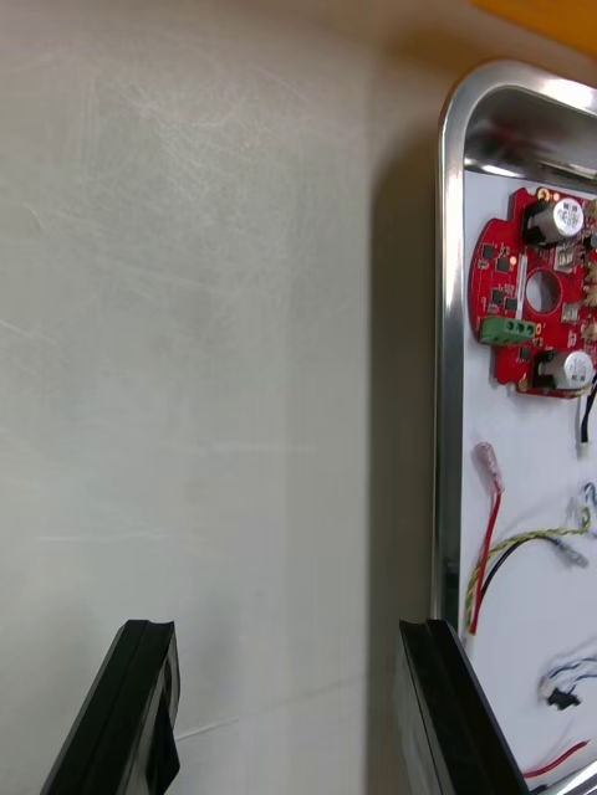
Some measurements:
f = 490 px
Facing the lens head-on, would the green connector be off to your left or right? left
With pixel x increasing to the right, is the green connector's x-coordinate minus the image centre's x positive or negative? positive
